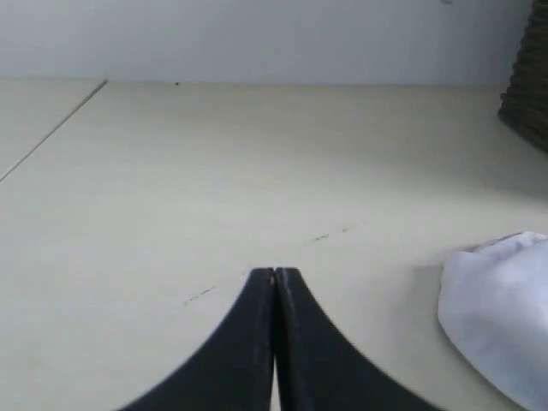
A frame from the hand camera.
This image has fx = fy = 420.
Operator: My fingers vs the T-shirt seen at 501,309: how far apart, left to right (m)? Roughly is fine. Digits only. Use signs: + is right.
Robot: 0.16
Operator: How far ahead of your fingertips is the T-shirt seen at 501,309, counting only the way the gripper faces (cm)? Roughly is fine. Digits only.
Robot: 15
